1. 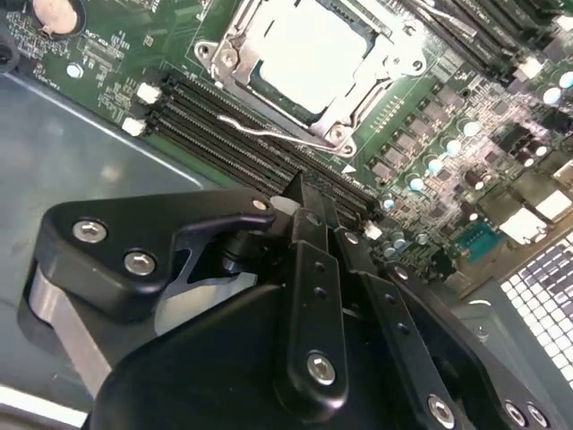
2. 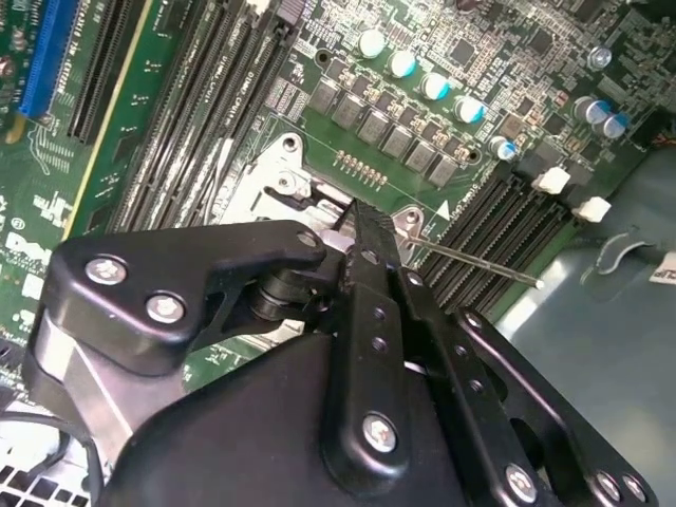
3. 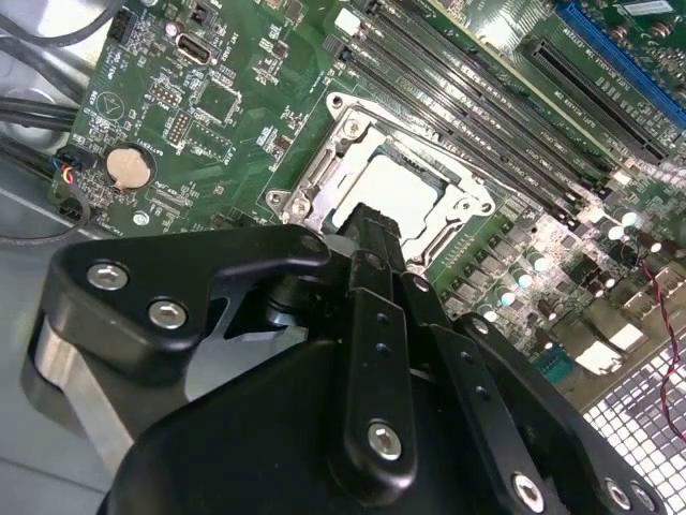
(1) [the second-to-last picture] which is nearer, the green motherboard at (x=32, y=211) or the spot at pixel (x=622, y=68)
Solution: The spot at pixel (x=622, y=68).
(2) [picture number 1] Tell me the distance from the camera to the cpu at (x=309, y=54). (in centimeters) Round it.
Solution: 17 cm.
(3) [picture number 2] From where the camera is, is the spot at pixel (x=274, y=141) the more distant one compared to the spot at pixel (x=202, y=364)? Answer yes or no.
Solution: No.
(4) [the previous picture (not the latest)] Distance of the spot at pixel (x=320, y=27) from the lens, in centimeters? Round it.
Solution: 14 cm.
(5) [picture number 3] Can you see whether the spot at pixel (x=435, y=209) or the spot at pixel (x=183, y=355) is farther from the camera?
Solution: The spot at pixel (x=435, y=209).
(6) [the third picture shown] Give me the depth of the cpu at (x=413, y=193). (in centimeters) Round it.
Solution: 21 cm.
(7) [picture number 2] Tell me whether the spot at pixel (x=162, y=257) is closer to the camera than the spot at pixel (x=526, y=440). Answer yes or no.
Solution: Yes.
